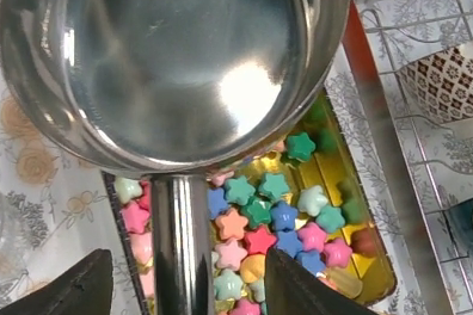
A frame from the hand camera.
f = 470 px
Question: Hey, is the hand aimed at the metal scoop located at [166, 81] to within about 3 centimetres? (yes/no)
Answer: no

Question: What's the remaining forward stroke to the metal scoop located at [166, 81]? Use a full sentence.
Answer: The approach-axis offset between the TCP and the metal scoop located at [166, 81] is 29 millimetres.

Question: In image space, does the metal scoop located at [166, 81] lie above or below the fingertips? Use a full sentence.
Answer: The metal scoop located at [166, 81] appears above the fingertips in the frame.

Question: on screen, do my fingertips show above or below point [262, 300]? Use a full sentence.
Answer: In the image, the fingertips are above point [262, 300].

